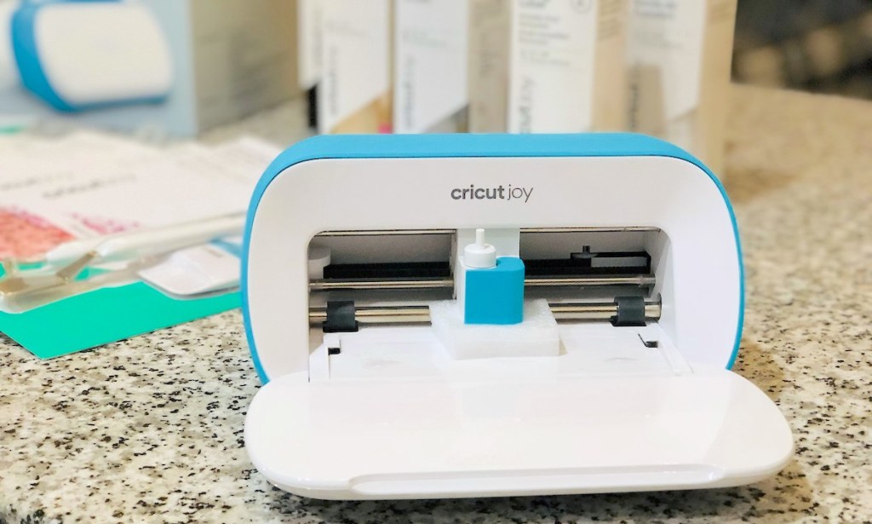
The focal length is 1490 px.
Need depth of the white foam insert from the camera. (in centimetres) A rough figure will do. ~64 cm
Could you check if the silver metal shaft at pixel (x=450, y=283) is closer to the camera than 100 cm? yes
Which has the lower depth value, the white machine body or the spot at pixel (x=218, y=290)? the white machine body
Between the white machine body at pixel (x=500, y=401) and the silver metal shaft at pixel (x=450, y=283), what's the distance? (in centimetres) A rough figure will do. ~9 cm
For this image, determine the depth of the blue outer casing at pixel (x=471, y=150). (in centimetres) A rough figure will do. ~64 cm
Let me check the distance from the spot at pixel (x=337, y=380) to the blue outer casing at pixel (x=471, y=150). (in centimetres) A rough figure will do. ~11 cm
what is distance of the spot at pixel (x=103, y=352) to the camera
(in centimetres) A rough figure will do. ~72 cm
